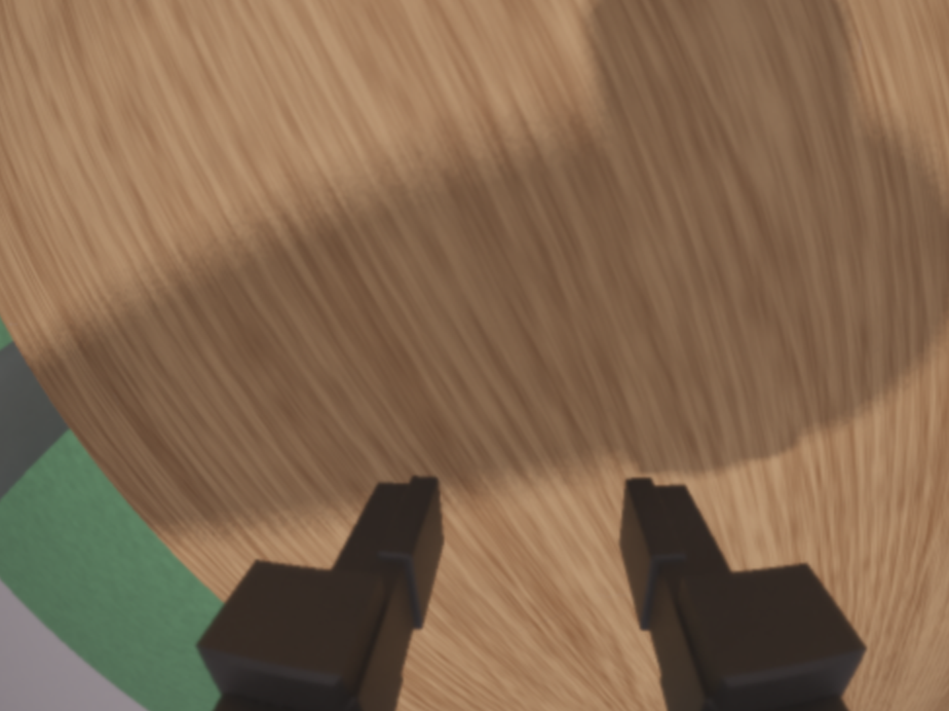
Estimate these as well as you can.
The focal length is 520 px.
Depth aside, aligning with pixel (836,281) needs a move of eight centimetres right and five centimetres up.
Depth aside, aligning with pixel (63,279) needs a move of fifteen centimetres left and six centimetres up.
Measured along the approach axis, the fingertips are short of pixel (63,279) by two centimetres.
The axial distance from the jaws to pixel (544,413) is two centimetres.
